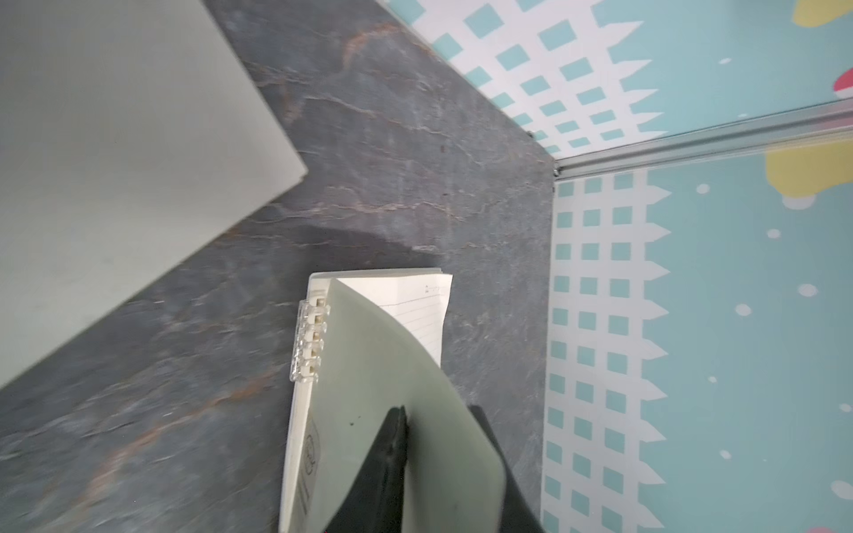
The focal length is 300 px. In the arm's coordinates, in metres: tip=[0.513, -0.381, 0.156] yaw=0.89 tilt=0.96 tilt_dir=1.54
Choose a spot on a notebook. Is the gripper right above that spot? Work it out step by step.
Notebook: at (460, 478)
Spot straight below the gripper: (266, 353)
Error right in the picture ≈ -0.017 m (measured in the arm's xy plane; from this camera angle, the point appears right of the landing spot)
Error up in the picture ≈ 0.003 m
Picture right, in the arm's axes = (cos(yaw), sin(yaw)) = (cos(0.89), sin(0.89)) = (0.629, 0.777)
Picture up, in the arm's axes = (-sin(yaw), cos(yaw)) = (-0.777, 0.629)
Move = error right × picture right + error up × picture up = -0.017 × (0.629, 0.777) + 0.003 × (-0.777, 0.629) = (-0.013, -0.011) m
New position = tip + move = (0.513, -0.381) + (-0.013, -0.011) = (0.500, -0.392) m
Distance to move = √((-0.013)² + (-0.011)²) = 0.017 m
Lined up (within 0.02 m)? 0.017 < 0.02, so yes
